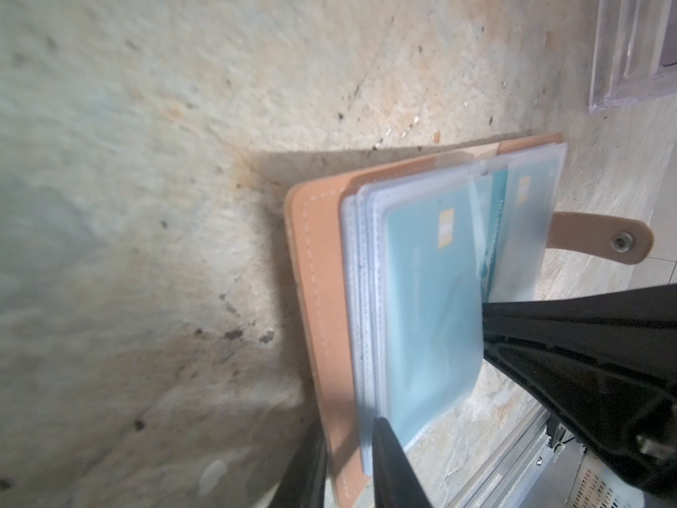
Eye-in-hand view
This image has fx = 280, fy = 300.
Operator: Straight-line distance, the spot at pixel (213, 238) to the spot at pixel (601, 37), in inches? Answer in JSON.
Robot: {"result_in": 9.1}
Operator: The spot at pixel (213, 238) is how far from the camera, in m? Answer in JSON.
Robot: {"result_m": 0.061}
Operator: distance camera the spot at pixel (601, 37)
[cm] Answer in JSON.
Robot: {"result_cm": 16.2}
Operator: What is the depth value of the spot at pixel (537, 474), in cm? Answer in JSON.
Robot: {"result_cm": 32.1}
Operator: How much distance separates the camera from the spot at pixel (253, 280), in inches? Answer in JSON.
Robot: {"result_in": 2.7}
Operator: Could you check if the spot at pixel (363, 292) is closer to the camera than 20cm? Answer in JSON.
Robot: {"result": true}
